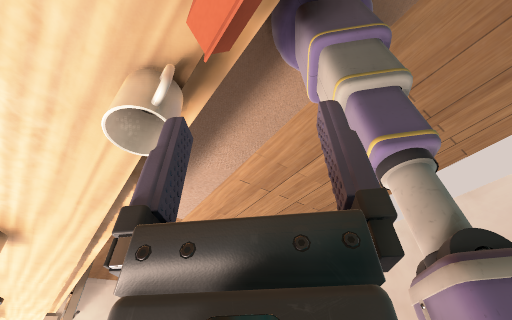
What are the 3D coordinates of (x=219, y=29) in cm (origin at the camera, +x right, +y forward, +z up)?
(-3.0, 19.8, 10.7)

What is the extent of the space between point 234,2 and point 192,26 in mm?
54

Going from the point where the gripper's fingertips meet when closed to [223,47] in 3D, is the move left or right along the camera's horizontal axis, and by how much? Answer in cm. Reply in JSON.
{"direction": "left", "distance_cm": 2.9}

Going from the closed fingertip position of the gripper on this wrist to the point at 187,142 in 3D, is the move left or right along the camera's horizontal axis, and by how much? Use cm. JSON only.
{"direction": "left", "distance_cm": 3.3}

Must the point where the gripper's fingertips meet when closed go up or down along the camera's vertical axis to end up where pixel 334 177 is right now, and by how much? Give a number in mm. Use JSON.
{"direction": "down", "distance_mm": 28}

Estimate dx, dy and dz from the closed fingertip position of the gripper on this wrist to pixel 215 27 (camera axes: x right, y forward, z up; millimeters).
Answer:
(-32, 74, 90)

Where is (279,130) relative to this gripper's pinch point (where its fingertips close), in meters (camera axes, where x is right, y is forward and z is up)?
(0.172, 1.612, 0.192)

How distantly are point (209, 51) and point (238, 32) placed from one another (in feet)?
0.164

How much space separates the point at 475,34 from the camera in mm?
1295

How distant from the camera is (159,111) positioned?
0.972ft

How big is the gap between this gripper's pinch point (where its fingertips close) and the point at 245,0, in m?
0.124

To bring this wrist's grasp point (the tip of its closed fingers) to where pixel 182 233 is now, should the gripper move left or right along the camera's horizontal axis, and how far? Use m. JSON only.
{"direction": "left", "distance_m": 0.019}

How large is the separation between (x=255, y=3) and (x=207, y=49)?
0.058m

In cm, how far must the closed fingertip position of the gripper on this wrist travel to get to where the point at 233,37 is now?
14.2

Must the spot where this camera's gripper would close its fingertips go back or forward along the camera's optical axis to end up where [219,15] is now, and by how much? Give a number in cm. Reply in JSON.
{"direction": "forward", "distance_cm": 6.9}

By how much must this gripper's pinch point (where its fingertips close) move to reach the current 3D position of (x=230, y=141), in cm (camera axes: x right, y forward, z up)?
(-18.6, 165.0, 11.6)

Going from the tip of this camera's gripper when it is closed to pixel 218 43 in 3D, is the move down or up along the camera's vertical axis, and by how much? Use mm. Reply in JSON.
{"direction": "up", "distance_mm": 83}

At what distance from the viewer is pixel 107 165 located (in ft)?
1.619

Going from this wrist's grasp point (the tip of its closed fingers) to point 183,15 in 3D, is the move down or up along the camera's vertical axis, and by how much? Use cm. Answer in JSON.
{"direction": "up", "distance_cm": 15.5}

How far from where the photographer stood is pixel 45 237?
72.2 centimetres
